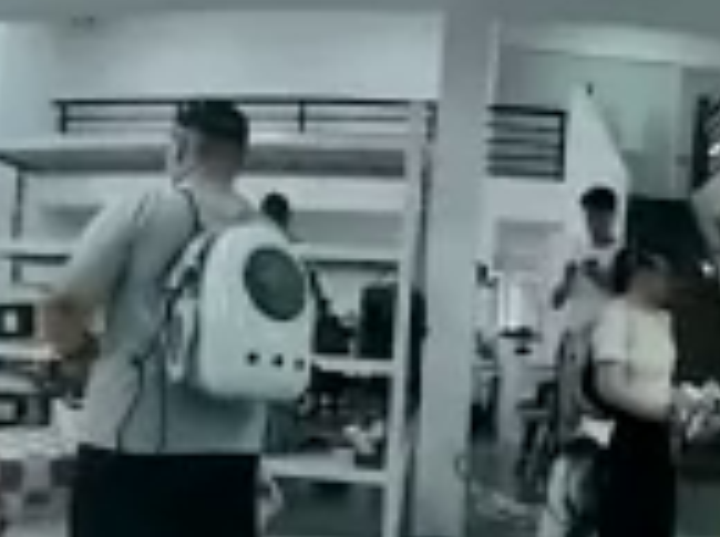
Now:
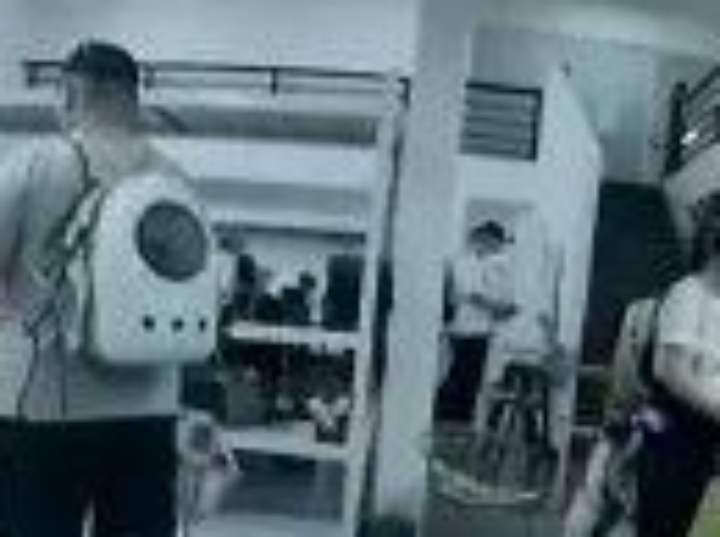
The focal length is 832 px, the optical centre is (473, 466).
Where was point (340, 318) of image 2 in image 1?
[376, 345]
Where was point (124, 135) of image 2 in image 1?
moved
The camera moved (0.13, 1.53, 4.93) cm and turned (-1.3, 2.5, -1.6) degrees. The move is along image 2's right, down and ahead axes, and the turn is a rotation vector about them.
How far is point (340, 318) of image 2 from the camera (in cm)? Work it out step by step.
Same point in image 1: (376, 345)
Lens distortion: small
Corrected for the turn = (376, 345) rotated by (1.3, -2.5, 1.6) degrees = (342, 322)
Parallax in y = 322 - 318 = 4 px, too small to triangulate
Depth by eye: about 302.2 cm
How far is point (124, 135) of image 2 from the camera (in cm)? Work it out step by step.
Same point in image 1: it moved, so can't triangulate
Depth by eye: about 173.6 cm
